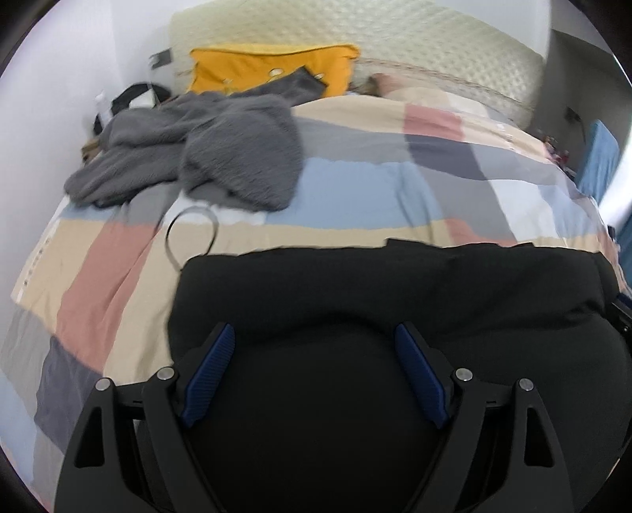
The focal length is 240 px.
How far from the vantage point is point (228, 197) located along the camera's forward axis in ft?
1.086

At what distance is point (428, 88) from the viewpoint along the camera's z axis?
0.619 meters

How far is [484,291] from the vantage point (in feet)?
0.402

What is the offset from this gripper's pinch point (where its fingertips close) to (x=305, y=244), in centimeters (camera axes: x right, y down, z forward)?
(-0.9, -5.4, 17.3)

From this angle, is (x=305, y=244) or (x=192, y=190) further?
(x=192, y=190)

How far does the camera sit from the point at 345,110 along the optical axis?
0.489 metres

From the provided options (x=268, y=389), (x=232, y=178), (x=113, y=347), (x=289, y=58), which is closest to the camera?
(x=268, y=389)

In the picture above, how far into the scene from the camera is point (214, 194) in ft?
1.103

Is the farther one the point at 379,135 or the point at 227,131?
the point at 379,135

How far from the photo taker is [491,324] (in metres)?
0.118

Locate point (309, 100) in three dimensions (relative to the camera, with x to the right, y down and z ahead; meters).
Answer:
(-0.009, -0.446, 0.577)

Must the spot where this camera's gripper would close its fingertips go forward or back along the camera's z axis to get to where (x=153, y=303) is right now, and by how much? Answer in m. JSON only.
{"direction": "forward", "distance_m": 0.097}

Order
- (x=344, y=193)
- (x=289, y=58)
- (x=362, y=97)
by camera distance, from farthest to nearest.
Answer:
(x=289, y=58), (x=362, y=97), (x=344, y=193)

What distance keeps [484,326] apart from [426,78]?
103.6 centimetres

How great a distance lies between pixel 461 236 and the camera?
302 millimetres

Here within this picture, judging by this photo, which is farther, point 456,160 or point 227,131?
point 456,160

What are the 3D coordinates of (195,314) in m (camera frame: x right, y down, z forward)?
(-0.068, 0.032, 0.127)

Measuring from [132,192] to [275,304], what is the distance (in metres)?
0.431

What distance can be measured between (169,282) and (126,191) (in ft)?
0.890

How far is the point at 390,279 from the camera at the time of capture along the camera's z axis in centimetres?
13.1

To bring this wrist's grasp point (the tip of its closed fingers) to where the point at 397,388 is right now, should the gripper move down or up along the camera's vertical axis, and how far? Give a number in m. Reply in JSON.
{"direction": "down", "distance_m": 0.021}

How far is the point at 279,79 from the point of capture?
2.000 ft

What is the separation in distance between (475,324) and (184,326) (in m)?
0.176

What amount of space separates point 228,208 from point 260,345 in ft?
0.851

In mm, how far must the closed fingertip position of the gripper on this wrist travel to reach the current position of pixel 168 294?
192

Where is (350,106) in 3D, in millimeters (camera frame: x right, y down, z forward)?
(89, -366, 492)

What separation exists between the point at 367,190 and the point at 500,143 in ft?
1.739
